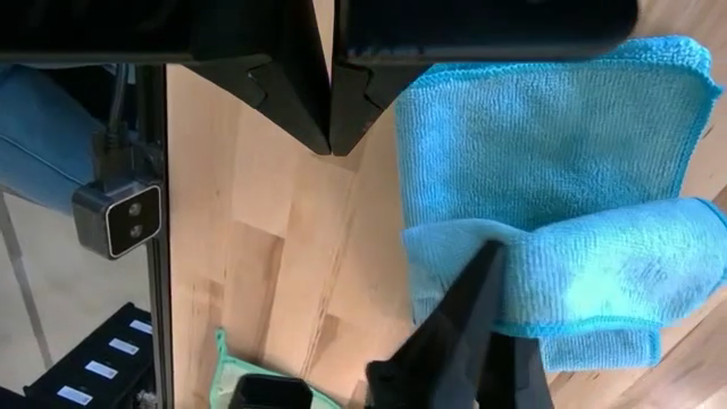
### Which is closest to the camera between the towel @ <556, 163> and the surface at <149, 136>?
towel @ <556, 163>

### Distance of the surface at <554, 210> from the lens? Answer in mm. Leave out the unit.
197

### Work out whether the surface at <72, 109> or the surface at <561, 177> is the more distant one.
surface at <72, 109>

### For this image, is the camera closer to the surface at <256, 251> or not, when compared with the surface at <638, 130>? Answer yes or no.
No

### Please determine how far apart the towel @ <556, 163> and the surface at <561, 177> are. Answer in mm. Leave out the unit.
9

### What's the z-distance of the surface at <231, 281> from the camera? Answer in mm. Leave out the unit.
305

